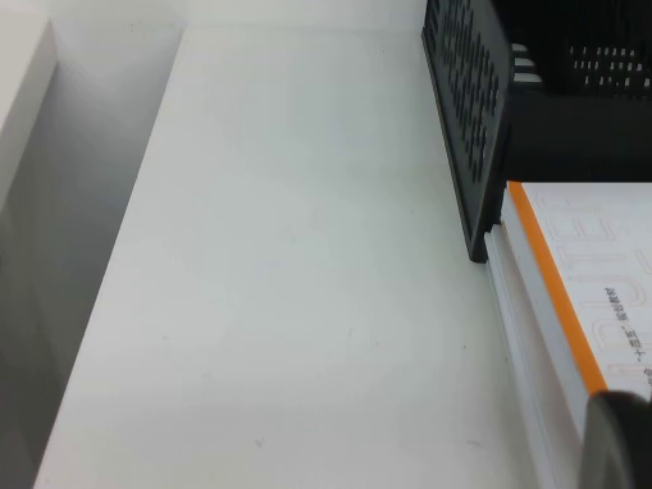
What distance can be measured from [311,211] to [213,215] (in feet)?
0.175

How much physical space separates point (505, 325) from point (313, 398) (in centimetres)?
9.0

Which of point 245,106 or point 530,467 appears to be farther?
point 245,106

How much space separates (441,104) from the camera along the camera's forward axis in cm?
51.0

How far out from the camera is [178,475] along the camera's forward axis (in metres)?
0.289

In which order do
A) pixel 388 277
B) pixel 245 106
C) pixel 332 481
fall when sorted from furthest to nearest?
1. pixel 245 106
2. pixel 388 277
3. pixel 332 481

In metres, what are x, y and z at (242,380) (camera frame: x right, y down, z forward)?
(-0.035, 0.058, 0.327)

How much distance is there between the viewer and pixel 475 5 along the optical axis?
41.5cm

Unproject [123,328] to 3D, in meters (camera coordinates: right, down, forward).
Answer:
(-0.090, 0.038, 0.348)

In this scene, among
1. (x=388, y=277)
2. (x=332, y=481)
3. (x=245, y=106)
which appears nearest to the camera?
(x=332, y=481)

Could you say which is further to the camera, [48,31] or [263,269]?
[48,31]

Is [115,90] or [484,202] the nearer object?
[484,202]

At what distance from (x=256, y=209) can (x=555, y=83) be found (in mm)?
255

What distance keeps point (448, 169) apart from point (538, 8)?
0.180m

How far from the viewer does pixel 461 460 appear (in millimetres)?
298

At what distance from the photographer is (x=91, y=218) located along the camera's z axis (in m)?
0.726

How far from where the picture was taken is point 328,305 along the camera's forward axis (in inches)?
14.40

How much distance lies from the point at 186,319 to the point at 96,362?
43 millimetres

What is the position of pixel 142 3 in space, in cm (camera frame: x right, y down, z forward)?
(-13.9, -18.3, 59.4)

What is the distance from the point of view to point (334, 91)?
534 mm

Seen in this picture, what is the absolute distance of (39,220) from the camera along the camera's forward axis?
0.727 m

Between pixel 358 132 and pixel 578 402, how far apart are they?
0.894 feet

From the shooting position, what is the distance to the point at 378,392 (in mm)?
324
